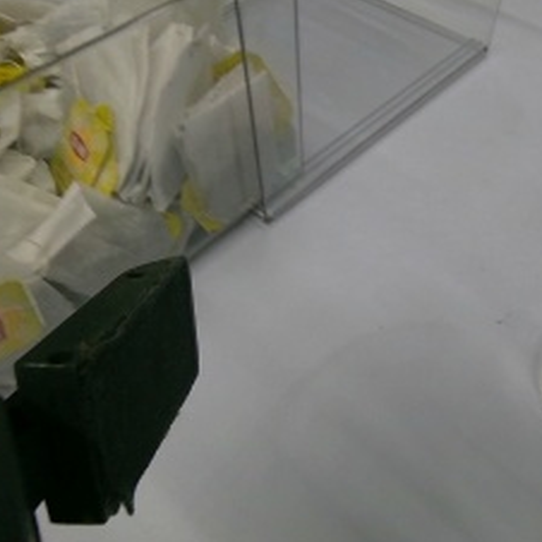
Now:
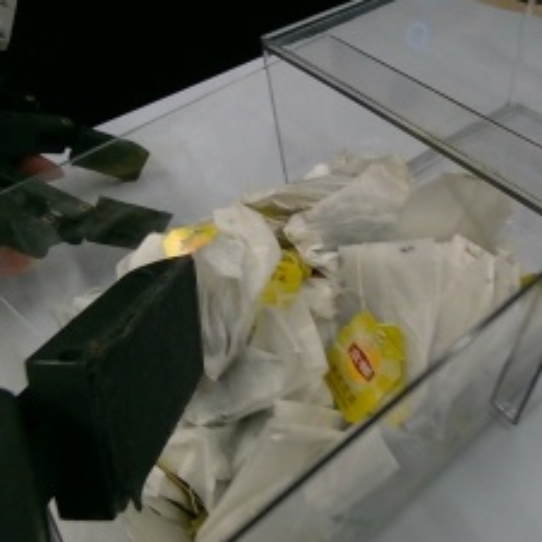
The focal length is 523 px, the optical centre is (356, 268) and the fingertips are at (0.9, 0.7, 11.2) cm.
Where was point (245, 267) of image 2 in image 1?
out of view
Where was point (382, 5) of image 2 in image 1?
out of view
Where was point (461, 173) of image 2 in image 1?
out of view
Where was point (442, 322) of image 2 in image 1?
[150, 93]
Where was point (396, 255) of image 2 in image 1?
[100, 34]
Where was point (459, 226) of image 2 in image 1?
[166, 8]
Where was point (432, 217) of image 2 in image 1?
[139, 0]
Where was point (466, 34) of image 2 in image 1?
out of view
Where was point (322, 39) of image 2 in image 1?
out of view
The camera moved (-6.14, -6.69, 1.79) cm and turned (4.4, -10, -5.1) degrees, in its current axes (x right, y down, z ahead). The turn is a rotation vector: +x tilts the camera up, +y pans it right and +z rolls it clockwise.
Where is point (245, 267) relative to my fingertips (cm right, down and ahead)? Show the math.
Same point in image 1: out of view, so can't triangulate
Estimated depth ≈ 15.0 cm
Right of the camera = (x - centre x) * depth / focal length = (245 - 356) * 15.0 / 523 = -3.2 cm
Down from the camera = (y - centre y) * depth / focal length = (267 - 268) * 15.0 / 523 = 0.0 cm
From the fingertips = (right, down, depth) - fingertips = (-3.2, 0.0, 15.0) - (0.9, 0.7, 11.2) = (-4.1, -0.7, 3.8) cm
Between the fingers? no
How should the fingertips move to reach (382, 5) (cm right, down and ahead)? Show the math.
Same point in image 1: out of view, so can't triangulate
Estimated depth ≈ 23.3 cm
Right of the camera = (x - centre x) * depth / focal length = (382 - 356) * 23.3 / 523 = 1.2 cm
Down from the camera = (y - centre y) * depth / focal length = (5 - 268) * 23.3 / 523 = -11.7 cm
From the fingertips = (right, down, depth) - fingertips = (1.2, -11.7, 23.3) - (0.9, 0.7, 11.2) = (0.3, -12.4, 12.1) cm
Between the fingers? no
